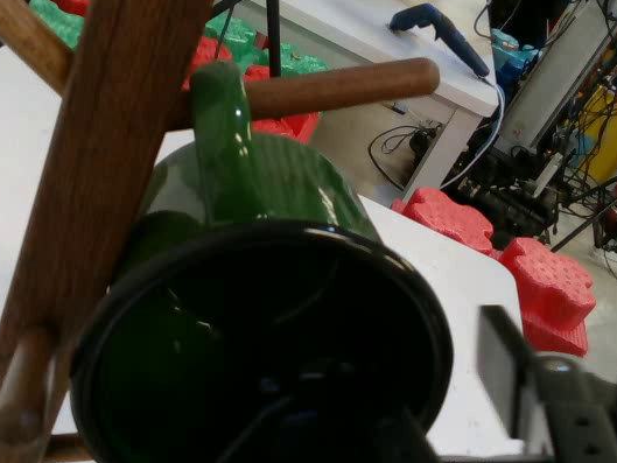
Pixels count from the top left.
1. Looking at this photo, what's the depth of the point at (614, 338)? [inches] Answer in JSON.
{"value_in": 81.0}
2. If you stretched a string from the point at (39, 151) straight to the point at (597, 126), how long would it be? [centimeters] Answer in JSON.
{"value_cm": 276.8}
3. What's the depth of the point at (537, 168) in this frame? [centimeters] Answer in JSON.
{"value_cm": 210.1}
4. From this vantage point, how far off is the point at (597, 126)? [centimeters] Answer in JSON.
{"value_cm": 295.4}
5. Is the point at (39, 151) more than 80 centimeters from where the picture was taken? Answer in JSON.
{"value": false}
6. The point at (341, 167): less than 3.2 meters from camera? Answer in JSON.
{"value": true}
